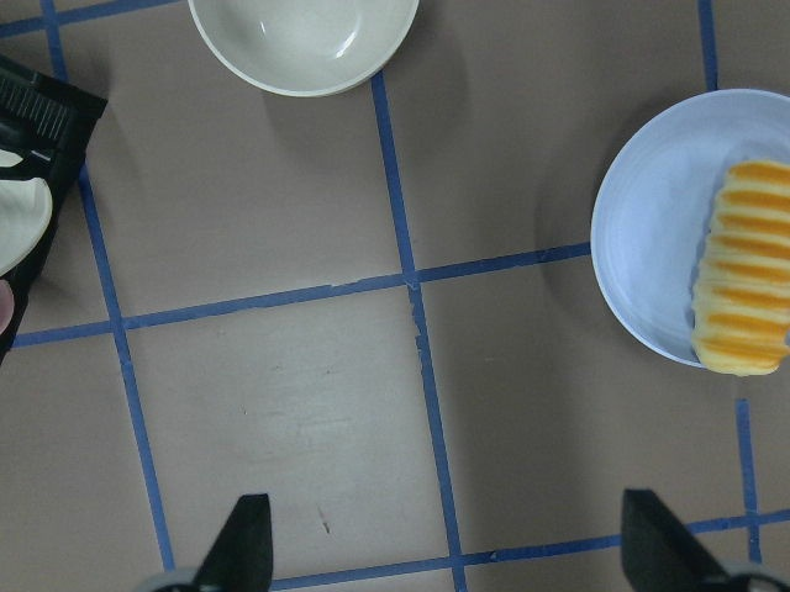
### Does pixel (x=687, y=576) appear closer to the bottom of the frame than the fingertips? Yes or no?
yes

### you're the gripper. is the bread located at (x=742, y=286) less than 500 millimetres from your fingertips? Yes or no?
yes

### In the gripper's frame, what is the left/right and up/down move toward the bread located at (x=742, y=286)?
222 millimetres to the right; 39 millimetres up

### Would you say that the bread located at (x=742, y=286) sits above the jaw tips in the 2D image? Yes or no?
yes

